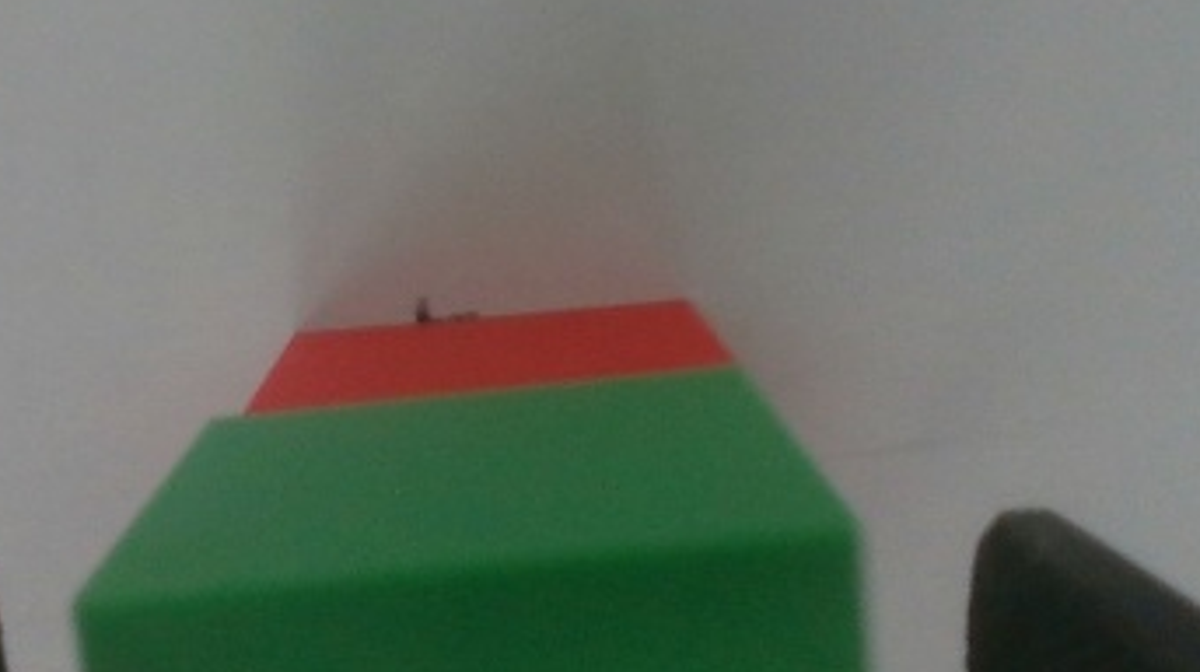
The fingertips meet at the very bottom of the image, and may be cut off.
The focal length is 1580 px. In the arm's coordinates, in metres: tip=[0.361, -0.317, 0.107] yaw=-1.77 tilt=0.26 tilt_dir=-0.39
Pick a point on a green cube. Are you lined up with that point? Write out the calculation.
Green cube: at (488, 638)
Where the gripper would land: (504, 664)
Gap right in the picture ≈ -0.003 m
Gap up in the picture ≈ 0.009 m
Picture right, in the arm's axes = (cos(yaw), sin(yaw)) = (cos(-1.77), sin(-1.77)) = (-0.198, -0.980)
Picture up, in the arm's axes = (-sin(yaw), cos(yaw)) = (0.980, -0.198)
Move = gap right · picture right + gap up · picture up = -0.003 · (-0.198, -0.980) + 0.009 · (0.980, -0.198) = (0.009, 0.001) m
Goal = tip + move = (0.361, -0.317) + (0.009, 0.001) = (0.370, -0.316) m
Distance to move = √(0.009² + 0.001²) = 0.009 m
Lined up (within 0.02 m)? 0.009 < 0.02, so yes
